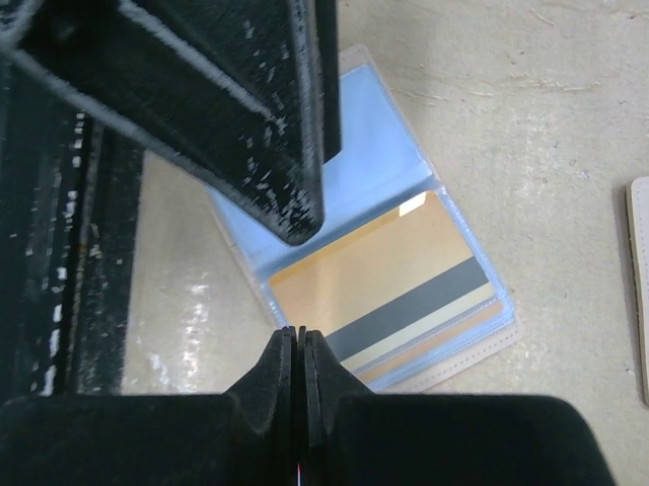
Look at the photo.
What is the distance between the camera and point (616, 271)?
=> About 0.207 metres from the camera.
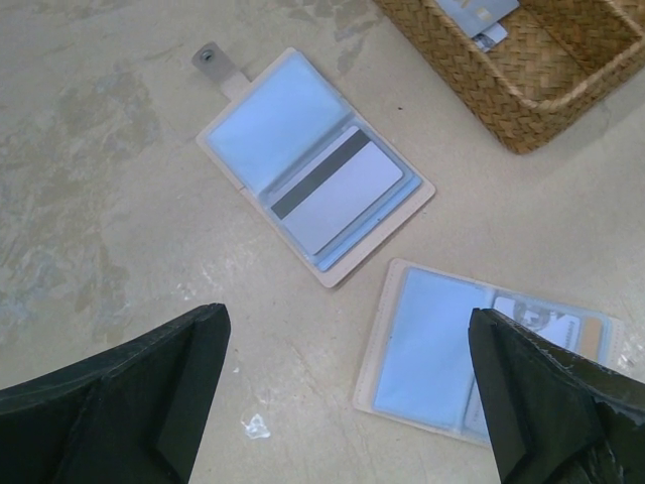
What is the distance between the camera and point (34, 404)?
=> About 0.072 metres from the camera.
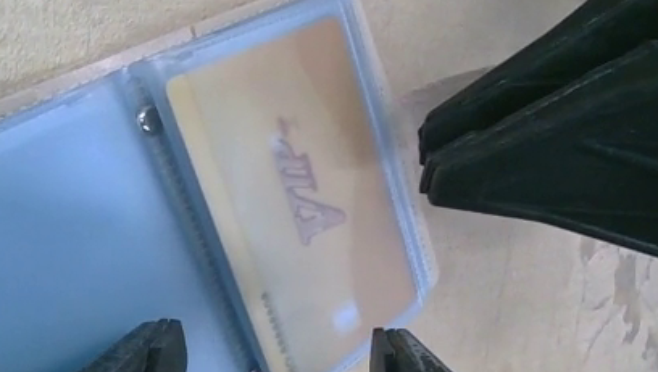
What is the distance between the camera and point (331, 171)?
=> About 0.184 metres from the camera.
